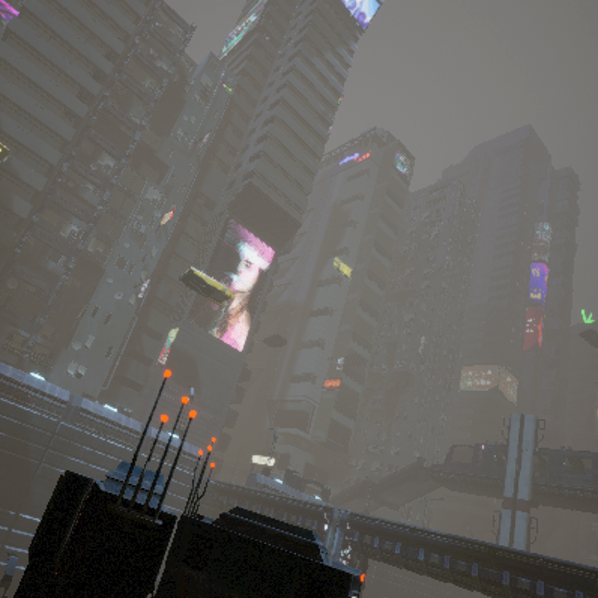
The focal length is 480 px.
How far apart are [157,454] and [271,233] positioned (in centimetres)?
3358

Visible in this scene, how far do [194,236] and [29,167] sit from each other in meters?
20.6

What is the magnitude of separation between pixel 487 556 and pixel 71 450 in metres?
24.8

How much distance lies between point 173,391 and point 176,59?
37344 mm

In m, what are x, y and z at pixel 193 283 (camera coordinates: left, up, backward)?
(8.08, 1.13, -35.38)

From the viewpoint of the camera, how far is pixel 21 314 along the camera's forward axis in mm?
41613

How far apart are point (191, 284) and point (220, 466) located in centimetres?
2792

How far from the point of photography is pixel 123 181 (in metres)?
50.0

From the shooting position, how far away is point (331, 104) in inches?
2757

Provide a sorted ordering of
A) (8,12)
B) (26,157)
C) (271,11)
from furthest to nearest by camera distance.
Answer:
(271,11)
(8,12)
(26,157)

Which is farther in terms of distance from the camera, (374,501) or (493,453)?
(374,501)

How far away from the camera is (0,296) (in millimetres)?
39386

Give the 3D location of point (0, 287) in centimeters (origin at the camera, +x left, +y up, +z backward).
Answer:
(2518, 96, -3758)

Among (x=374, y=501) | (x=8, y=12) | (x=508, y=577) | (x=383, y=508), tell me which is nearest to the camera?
(x=508, y=577)

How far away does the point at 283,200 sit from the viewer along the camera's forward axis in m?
60.4

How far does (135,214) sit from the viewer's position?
49870mm

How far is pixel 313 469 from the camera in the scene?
72.3m

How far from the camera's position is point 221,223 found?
185 ft

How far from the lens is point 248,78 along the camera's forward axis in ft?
225

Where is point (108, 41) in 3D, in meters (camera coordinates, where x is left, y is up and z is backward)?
(19.46, 26.02, -48.04)

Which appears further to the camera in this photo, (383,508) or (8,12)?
(383,508)

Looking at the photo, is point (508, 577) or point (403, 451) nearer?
point (508, 577)

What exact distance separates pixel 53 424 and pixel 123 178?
29.7 m
